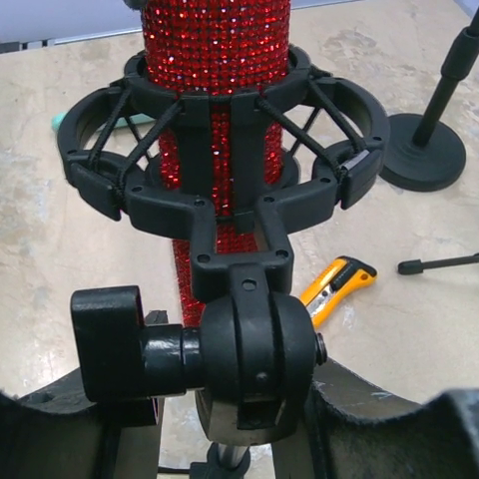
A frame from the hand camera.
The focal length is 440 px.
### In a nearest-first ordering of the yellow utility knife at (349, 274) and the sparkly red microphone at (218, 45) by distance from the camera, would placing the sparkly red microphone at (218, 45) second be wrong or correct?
wrong

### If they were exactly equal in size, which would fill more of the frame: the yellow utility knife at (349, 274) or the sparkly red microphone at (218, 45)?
the sparkly red microphone

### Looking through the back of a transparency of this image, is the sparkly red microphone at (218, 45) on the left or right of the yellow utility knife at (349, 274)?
right

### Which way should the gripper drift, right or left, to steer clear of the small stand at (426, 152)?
left

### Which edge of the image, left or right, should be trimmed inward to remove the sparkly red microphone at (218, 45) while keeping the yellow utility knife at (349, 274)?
left

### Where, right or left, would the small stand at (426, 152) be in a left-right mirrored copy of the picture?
left

